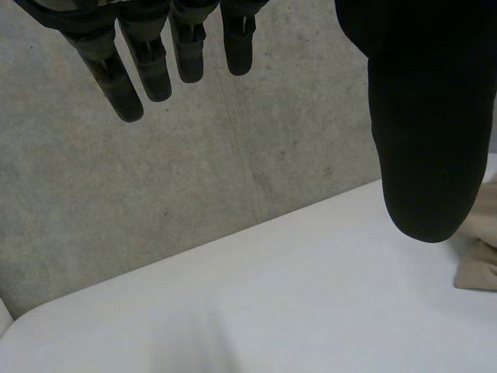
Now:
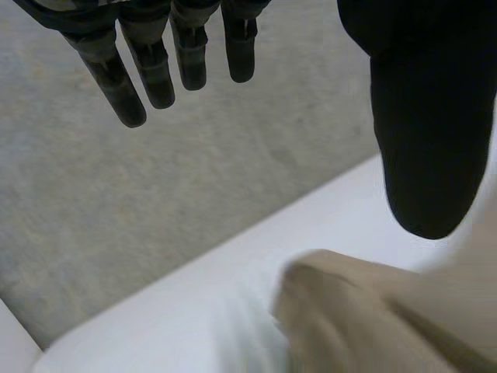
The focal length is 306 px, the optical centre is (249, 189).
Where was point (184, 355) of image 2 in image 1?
[156, 342]
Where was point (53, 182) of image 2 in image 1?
[53, 167]
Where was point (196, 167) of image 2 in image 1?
[185, 177]
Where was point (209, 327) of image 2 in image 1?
[179, 322]
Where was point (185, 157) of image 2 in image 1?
[178, 166]
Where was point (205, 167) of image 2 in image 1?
[194, 178]
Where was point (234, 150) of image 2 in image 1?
[222, 168]
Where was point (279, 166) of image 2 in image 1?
[258, 189]
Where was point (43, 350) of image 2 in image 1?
[14, 320]
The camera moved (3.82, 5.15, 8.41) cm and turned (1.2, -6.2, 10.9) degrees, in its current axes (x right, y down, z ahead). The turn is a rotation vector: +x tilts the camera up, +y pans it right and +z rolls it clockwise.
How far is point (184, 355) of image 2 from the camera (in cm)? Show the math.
Same point in image 1: (156, 342)
Lens distortion: small
With the camera's turn undone = (156, 342) rotated by (-1.2, 6.2, -10.9) degrees = (221, 358)
Disparity in x = 221 − 184 = 37 px
Pixels from centre = 221 − 249 = -28 px
Depth = (focal length × move right − pixels from centre × move ahead) ÷ disparity = (306 × 3.82 − (-28) × 8.41) ÷ 37 = (1168.92 − (-235.48)) ÷ 37 = 1404.4 ÷ 37 = 38.0 cm
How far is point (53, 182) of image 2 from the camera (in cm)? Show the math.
Same point in image 1: (53, 167)
Lens distortion: small
With the camera's turn undone = (53, 167) rotated by (-1.2, 6.2, -10.9) degrees = (97, 207)
Disparity in x = 97 − 53 = 44 px
Pixels from centre = 97 − 249 = -152 px
Depth = (focal length × move right − pixels from centre × move ahead) ÷ disparity = (306 × 3.82 − (-152) × 8.41) ÷ 44 = (1168.92 − (-1278.32)) ÷ 44 = 2447.24 ÷ 44 = 55.6 cm
